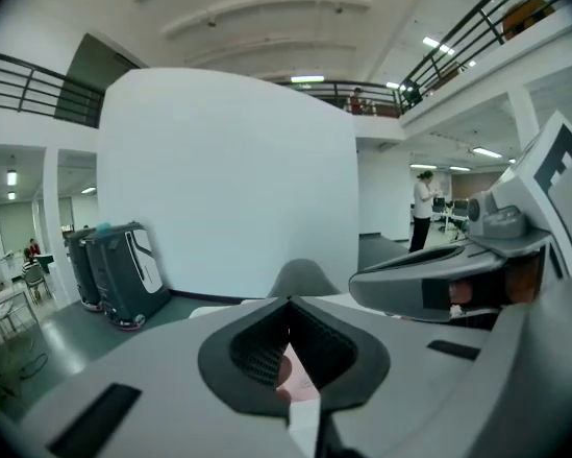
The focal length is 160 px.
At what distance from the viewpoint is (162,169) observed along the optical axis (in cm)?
159.1

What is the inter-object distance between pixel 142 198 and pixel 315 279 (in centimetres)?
236.7

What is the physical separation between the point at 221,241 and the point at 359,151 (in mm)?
4132

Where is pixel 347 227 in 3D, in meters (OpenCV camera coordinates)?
(0.650, -0.006, 1.601)

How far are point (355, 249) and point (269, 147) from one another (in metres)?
1.427

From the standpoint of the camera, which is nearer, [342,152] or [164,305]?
[342,152]

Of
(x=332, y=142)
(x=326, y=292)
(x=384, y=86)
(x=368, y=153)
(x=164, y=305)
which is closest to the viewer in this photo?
(x=326, y=292)

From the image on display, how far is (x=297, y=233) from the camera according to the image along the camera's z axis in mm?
1649

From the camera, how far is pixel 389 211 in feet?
13.332

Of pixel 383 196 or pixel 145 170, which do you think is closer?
pixel 145 170

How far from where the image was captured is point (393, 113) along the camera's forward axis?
104.73 inches

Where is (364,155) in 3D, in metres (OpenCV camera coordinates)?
(2.170, -2.005, 3.816)

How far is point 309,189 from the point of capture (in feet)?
5.044

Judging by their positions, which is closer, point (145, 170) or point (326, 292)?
point (326, 292)

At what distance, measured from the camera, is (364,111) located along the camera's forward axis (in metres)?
2.813

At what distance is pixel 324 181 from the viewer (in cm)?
150.9

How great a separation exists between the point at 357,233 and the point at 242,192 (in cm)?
130.8

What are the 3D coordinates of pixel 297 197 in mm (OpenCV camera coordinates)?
(116, -316, 1565)

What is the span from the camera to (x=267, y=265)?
1.764m

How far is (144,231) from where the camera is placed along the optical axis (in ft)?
5.209

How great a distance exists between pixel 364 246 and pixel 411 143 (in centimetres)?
285.8

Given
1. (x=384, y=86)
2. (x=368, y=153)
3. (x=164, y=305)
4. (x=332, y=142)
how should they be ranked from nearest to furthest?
(x=332, y=142) → (x=164, y=305) → (x=384, y=86) → (x=368, y=153)

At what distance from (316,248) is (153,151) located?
236.6 cm
